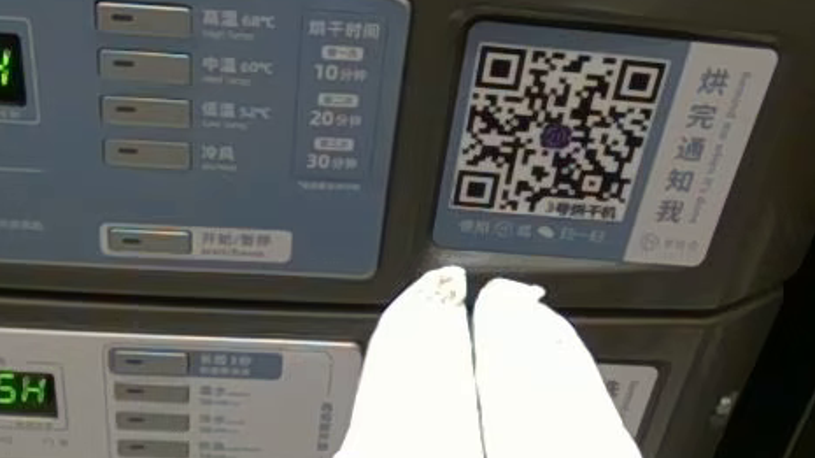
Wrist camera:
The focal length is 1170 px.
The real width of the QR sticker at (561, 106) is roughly 63 mm.
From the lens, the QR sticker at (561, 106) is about 376 mm away.
